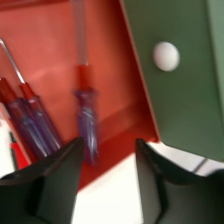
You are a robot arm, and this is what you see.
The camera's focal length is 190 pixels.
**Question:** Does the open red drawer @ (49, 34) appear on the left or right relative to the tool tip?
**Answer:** left

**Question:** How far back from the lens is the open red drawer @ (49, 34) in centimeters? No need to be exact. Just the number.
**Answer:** 19

